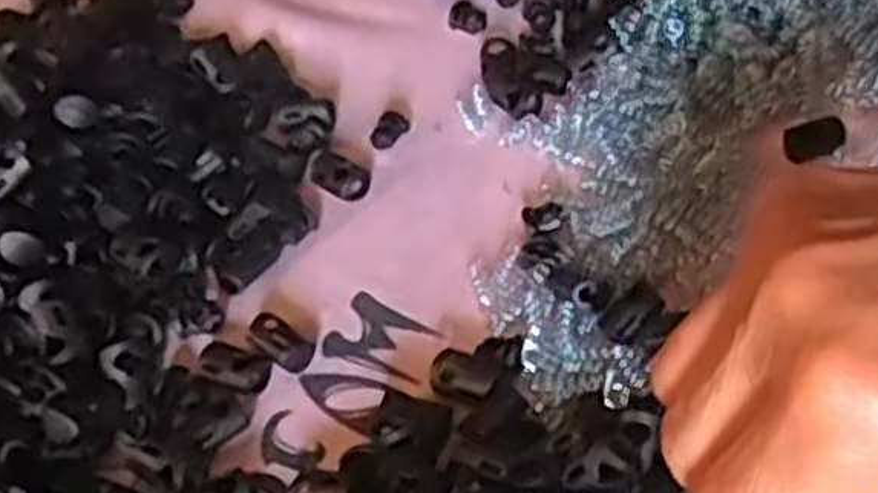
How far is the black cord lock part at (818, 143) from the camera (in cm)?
37.2
